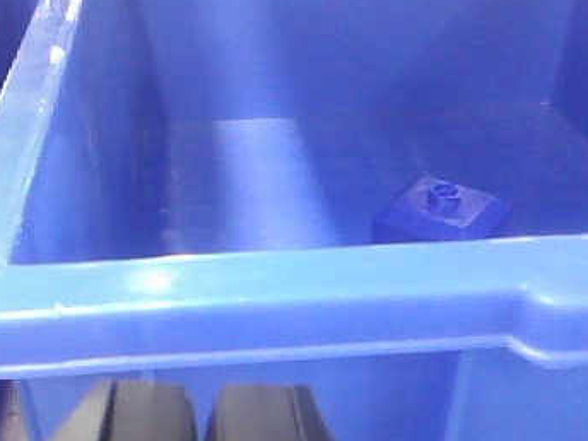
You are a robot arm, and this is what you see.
**ok so point 488,421 and point 246,98, which one is further away from the camera in this shot**
point 246,98

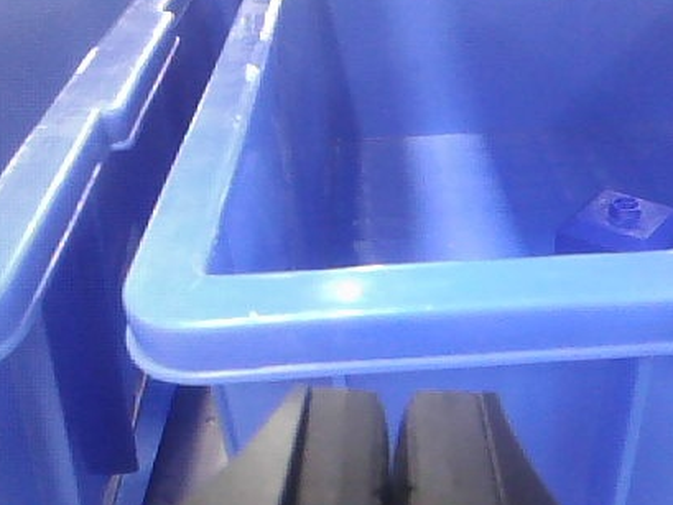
**ok so point 408,232 and point 642,456, which one is further away from the camera in this shot**
point 408,232

